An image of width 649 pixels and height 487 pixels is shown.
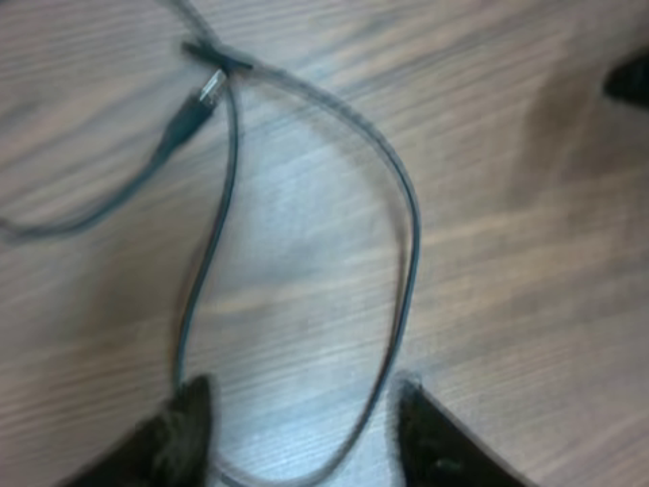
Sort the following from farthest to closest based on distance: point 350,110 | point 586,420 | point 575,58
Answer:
point 586,420
point 575,58
point 350,110

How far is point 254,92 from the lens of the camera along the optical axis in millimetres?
225

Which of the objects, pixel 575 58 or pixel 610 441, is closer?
pixel 575 58

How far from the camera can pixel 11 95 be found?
0.661 ft

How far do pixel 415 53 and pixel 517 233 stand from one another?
0.393 feet

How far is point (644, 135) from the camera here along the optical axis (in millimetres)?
278

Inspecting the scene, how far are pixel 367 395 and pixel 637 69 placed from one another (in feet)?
0.684

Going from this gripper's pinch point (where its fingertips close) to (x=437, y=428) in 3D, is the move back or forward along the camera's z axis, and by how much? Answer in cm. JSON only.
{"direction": "back", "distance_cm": 2.4}

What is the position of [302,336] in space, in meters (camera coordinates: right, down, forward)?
(-0.013, 0.051, 0.243)

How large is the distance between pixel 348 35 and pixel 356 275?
12.9cm

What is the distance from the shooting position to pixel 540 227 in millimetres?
268

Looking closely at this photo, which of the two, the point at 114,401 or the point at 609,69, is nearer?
the point at 114,401

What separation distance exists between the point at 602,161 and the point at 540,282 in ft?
0.273

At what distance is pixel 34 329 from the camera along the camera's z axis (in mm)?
213

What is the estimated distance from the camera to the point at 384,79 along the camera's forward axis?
0.240 m

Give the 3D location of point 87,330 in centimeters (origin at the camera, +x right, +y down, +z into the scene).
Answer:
(-12.1, 4.4, 21.8)

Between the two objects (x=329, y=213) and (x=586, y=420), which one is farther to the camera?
(x=586, y=420)

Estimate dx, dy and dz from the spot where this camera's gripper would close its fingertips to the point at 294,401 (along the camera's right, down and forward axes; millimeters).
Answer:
(-13, 54, 150)

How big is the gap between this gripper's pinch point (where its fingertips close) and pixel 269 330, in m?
0.146

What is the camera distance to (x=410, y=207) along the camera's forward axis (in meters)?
0.249

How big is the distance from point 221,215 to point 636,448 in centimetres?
31.3

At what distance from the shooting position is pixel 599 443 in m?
0.293

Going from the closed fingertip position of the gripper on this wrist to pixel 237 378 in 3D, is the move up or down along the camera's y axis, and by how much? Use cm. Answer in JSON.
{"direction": "down", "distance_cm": 3.9}

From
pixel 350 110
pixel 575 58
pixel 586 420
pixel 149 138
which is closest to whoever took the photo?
pixel 149 138

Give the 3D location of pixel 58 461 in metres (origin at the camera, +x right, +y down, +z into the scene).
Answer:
(-0.138, 0.113, 0.221)

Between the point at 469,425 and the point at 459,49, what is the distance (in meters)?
0.222

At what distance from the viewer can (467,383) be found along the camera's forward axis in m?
0.268
